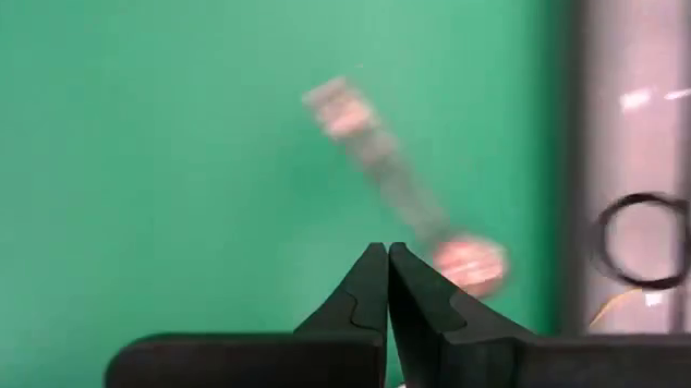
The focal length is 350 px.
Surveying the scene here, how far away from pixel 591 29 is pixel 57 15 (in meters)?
0.258

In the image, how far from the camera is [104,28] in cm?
16.1

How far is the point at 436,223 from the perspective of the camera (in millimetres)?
198

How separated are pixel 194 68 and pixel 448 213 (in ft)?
0.496

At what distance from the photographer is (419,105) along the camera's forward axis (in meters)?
0.184

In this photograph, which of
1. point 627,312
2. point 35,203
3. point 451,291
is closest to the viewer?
point 451,291

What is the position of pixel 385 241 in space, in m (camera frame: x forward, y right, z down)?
(0.196, 0.022, 0.026)

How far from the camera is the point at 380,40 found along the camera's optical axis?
0.577ft

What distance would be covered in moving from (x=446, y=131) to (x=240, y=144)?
10.8 cm

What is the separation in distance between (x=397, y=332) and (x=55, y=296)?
19.1 cm

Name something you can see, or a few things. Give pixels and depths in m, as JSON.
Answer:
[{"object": "spoon", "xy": [395, 194], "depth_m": 0.192}]

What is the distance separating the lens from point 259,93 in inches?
6.85

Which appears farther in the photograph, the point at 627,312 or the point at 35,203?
the point at 627,312

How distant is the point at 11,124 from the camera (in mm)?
164

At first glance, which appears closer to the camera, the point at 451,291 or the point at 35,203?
the point at 451,291

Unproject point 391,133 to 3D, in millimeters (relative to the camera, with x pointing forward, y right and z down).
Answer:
(185, 24, -32)

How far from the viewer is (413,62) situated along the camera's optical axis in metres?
0.180

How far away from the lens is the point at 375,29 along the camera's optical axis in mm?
174
